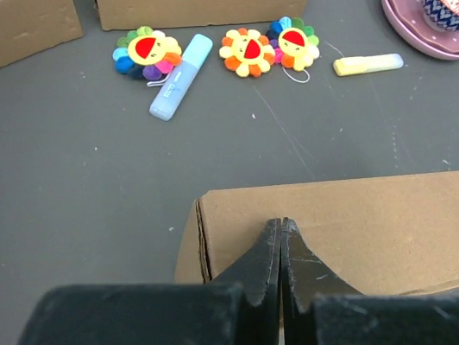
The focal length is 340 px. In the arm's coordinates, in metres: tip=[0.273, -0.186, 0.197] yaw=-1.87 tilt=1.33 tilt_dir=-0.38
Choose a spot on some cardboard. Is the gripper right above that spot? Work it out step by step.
Cardboard: pixel (424, 233)
Where the gripper would land: (216, 288)
Error right in the picture ~ 0.076 m
Error up in the picture ~ 0.005 m
Picture right, in the arm's axes = (cos(yaw), sin(yaw)) = (cos(-1.87), sin(-1.87)) = (-0.295, -0.956)
Picture up, in the arm's axes = (-sin(yaw), cos(yaw)) = (0.956, -0.295)
Move = error right * picture right + error up * picture up = 0.076 * (-0.295, -0.956) + 0.005 * (0.956, -0.295) = (-0.018, -0.074) m
Goal = tip + move = (0.273, -0.186) + (-0.018, -0.074) = (0.255, -0.260) m
Length of the move = sqrt((-0.018)**2 + (-0.074)**2) = 0.076 m
Lined up (within 0.02 m)? 0.076 >= 0.02, so no
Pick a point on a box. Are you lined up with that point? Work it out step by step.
Box: pixel (131, 3)
Where the gripper would land: (216, 288)
Error right in the picture ~ -0.122 m
Error up in the picture ~ 0.278 m
Picture right, in the arm's axes = (cos(yaw), sin(yaw)) = (cos(-1.87), sin(-1.87)) = (-0.295, -0.956)
Picture up, in the arm's axes = (-sin(yaw), cos(yaw)) = (0.956, -0.295)
Move = error right * picture right + error up * picture up = -0.122 * (-0.295, -0.956) + 0.278 * (0.956, -0.295) = (0.302, 0.035) m
Goal = tip + move = (0.273, -0.186) + (0.302, 0.035) = (0.575, -0.151) m
Length of the move = sqrt(0.302**2 + 0.035**2) = 0.304 m
Lined up (within 0.02 m)? 0.304 >= 0.02, so no
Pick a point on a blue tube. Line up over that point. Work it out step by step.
Blue tube: pixel (172, 93)
Where the gripper would land: (216, 288)
Error right in the picture ~ -0.067 m
Error up in the picture ~ 0.190 m
Picture right, in the arm's axes = (cos(yaw), sin(yaw)) = (cos(-1.87), sin(-1.87)) = (-0.295, -0.956)
Picture up, in the arm's axes = (-sin(yaw), cos(yaw)) = (0.956, -0.295)
Move = error right * picture right + error up * picture up = -0.067 * (-0.295, -0.956) + 0.190 * (0.956, -0.295) = (0.201, 0.008) m
Goal = tip + move = (0.273, -0.186) + (0.201, 0.008) = (0.474, -0.178) m
Length of the move = sqrt(0.201**2 + 0.008**2) = 0.201 m
Lined up already (within 0.02 m)? 0.201 >= 0.02, so no
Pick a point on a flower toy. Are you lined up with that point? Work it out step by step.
Flower toy: pixel (147, 54)
Where the gripper would land: (216, 288)
Error right in the picture ~ -0.099 m
Error up in the picture ~ 0.230 m
Picture right, in the arm's axes = (cos(yaw), sin(yaw)) = (cos(-1.87), sin(-1.87)) = (-0.295, -0.956)
Picture up, in the arm's axes = (-sin(yaw), cos(yaw)) = (0.956, -0.295)
Move = error right * picture right + error up * picture up = -0.099 * (-0.295, -0.956) + 0.230 * (0.956, -0.295) = (0.249, 0.027) m
Goal = tip + move = (0.273, -0.186) + (0.249, 0.027) = (0.522, -0.159) m
Length of the move = sqrt(0.249**2 + 0.027**2) = 0.250 m
Lined up (within 0.02 m)? 0.250 >= 0.02, so no
